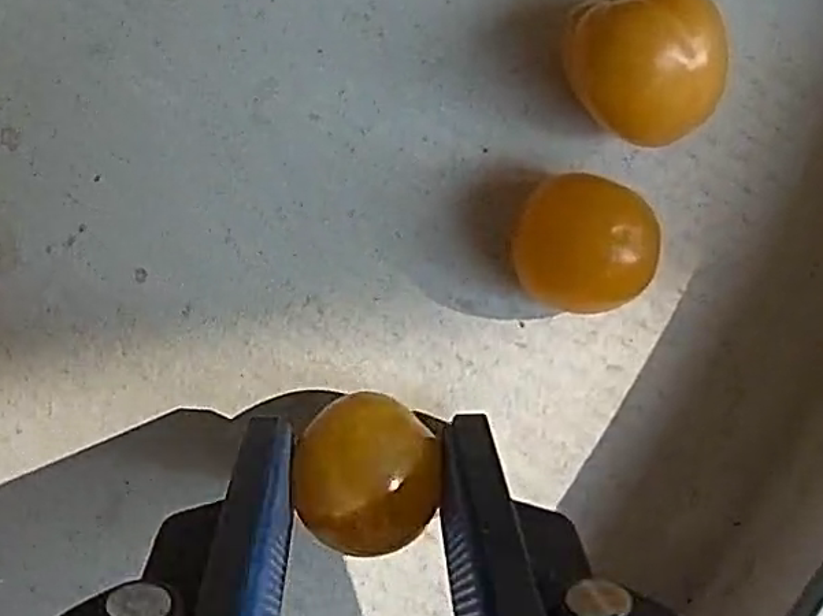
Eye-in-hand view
### Does a 1cm opening suffice to grasp the orange tomato seen at (589, 240) across its width?
no

### Between the yellow-orange tomato seen at (642, 48) and the orange tomato seen at (589, 240), how far is it in centimetres?
about 2.7cm

